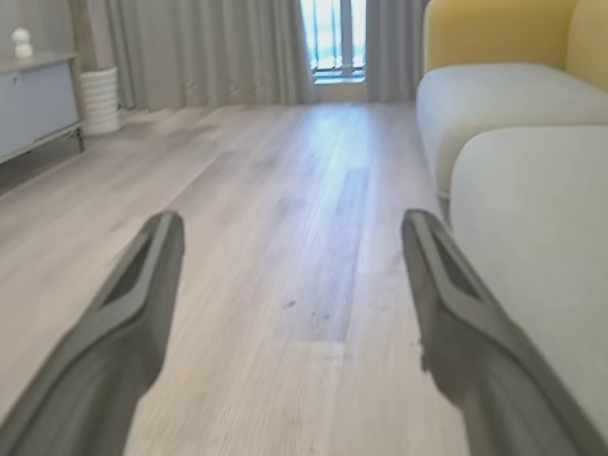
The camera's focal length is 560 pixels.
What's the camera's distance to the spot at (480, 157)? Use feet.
4.3 feet
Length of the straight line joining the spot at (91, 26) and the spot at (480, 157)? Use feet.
8.4 feet
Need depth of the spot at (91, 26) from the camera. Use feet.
9.9 feet
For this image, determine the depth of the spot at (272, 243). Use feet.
5.6 feet
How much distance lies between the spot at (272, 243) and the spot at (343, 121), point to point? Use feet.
5.1 feet
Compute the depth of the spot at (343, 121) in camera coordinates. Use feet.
10.1 feet
